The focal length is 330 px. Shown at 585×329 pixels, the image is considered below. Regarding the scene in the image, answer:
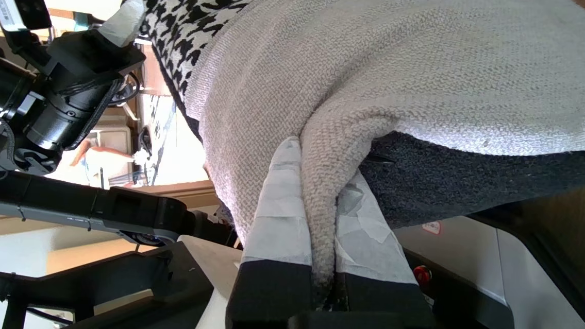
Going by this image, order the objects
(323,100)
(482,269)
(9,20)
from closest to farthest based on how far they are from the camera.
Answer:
(323,100) < (9,20) < (482,269)

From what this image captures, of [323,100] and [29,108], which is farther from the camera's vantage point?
[29,108]

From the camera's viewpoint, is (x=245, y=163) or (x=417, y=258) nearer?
(x=245, y=163)

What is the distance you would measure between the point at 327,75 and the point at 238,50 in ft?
0.170

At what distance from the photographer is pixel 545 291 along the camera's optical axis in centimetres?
39.0

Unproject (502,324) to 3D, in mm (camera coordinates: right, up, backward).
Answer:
(276, -211, -439)

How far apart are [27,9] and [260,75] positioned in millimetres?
352

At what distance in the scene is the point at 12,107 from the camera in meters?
0.352

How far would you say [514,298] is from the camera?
1.376 ft

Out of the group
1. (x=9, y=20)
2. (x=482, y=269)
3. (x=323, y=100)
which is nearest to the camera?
(x=323, y=100)

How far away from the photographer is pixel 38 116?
0.363 metres

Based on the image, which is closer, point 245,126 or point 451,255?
point 245,126

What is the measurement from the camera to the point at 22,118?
1.211 feet

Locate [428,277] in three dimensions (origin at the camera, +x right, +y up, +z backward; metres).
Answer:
(0.208, -0.173, -0.509)

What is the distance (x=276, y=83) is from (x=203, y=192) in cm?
109.2

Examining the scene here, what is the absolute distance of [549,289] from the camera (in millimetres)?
386

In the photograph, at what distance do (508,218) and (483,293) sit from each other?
4.37 inches

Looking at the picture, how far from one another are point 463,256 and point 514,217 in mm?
86

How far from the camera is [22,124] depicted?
371 mm

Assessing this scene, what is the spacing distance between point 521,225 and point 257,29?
1.384 ft

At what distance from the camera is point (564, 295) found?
37.5 centimetres

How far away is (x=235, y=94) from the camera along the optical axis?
143mm

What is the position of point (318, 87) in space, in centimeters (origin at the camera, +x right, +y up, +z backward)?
(1.0, 2.9, -12.5)
